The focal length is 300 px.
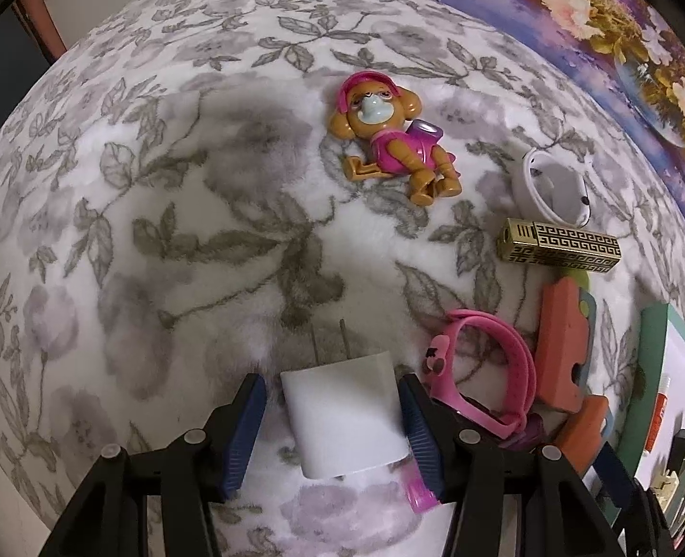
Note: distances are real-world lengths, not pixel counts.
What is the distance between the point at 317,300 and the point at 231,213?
0.061m

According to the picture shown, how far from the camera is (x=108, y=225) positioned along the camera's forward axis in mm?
128

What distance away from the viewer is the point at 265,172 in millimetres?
142

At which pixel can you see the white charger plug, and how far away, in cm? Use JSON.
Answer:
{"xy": [345, 417], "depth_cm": 9.8}

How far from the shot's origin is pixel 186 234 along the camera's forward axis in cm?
13.0

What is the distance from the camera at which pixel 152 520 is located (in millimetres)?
91

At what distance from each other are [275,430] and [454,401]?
77 mm

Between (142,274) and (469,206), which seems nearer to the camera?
(142,274)

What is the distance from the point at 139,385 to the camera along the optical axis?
110mm

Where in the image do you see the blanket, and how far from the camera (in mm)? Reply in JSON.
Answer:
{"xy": [139, 215], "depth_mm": 131}

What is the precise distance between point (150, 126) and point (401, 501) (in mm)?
261

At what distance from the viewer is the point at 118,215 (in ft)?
0.425

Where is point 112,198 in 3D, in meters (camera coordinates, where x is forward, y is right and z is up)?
(0.132, -0.136, 0.052)

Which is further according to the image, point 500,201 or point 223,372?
point 500,201

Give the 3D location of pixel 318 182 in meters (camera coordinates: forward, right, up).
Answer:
(0.143, -0.012, 0.049)

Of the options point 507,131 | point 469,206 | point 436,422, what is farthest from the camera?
point 507,131

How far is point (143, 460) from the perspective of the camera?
54mm

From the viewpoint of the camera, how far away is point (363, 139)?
6.00 inches

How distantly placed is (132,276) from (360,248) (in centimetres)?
11.6
